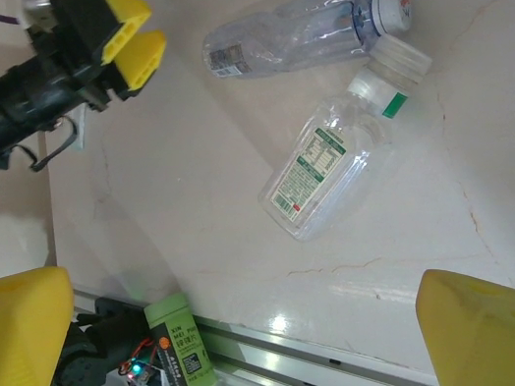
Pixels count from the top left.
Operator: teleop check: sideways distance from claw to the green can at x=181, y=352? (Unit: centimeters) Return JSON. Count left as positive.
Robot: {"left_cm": 6.7}
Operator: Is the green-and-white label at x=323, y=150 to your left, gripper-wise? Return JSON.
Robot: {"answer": false}
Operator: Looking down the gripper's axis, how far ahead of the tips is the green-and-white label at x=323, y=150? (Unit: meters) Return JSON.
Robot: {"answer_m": 0.180}
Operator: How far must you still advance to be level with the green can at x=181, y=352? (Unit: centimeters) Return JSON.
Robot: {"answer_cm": 20.6}
